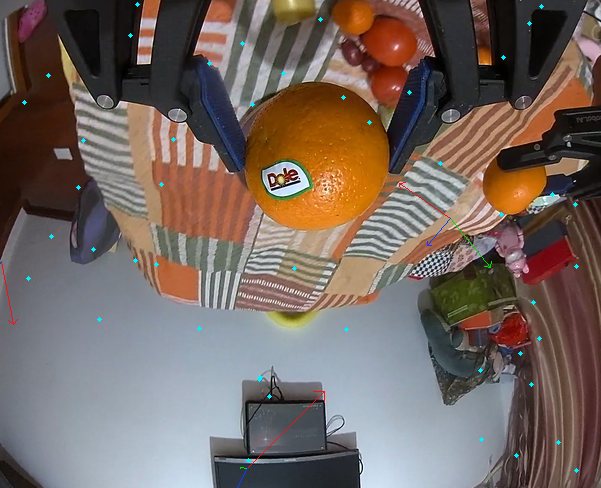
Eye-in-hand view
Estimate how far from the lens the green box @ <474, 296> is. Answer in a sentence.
That's 127.8cm.
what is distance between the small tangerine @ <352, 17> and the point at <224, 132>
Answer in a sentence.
I get 18.0cm.
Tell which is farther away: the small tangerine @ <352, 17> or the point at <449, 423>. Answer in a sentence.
The point at <449, 423> sits farther back.
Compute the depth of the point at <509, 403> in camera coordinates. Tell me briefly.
128.5cm from the camera.
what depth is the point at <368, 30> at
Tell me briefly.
Maybe 17.3cm.
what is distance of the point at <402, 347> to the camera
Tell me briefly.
Estimated at 146.4cm.
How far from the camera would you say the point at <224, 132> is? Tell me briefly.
Approximately 8.5cm.
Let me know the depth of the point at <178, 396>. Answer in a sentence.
I'd say 105.0cm.
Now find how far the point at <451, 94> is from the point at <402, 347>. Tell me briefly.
Roughly 167.1cm in a straight line.
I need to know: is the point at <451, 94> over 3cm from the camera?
yes
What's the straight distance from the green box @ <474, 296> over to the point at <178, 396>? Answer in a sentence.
I get 170.0cm.
